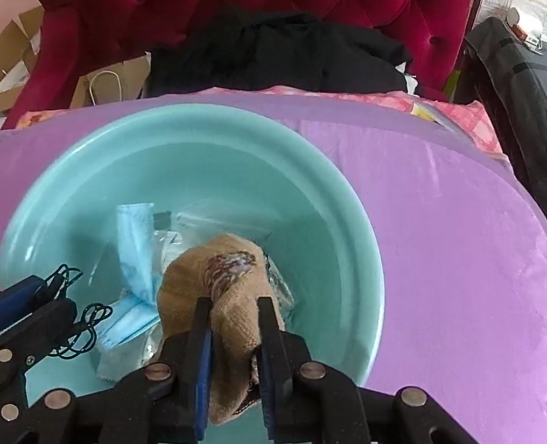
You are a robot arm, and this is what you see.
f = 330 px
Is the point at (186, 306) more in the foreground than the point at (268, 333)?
no

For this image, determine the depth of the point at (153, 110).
23.5 centimetres

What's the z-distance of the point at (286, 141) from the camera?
22.4 centimetres

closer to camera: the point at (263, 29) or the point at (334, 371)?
the point at (334, 371)

